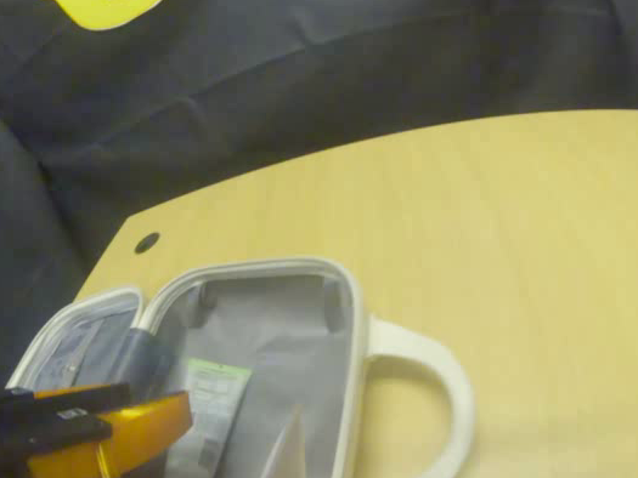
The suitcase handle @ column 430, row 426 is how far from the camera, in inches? Roughly 8.9 inches
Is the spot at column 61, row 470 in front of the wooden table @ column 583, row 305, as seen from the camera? Yep
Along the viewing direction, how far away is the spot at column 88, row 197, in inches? Roughly 33.7 inches
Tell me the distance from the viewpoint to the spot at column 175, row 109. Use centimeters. Roughly 71.4 centimeters
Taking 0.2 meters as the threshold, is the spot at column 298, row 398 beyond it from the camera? Yep
